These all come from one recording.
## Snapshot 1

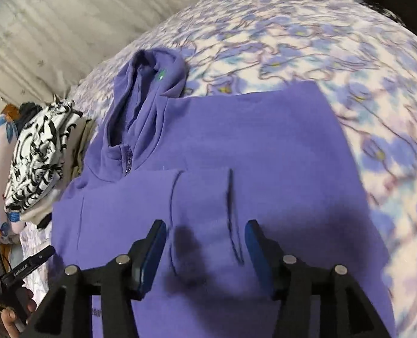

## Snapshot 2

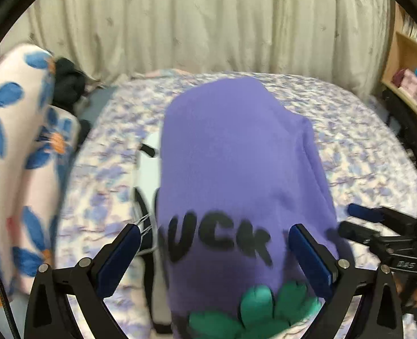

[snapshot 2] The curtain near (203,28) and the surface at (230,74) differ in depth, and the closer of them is the curtain near (203,28).
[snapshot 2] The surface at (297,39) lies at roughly 74.1 cm from the camera.
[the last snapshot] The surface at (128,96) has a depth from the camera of 73.1 cm.
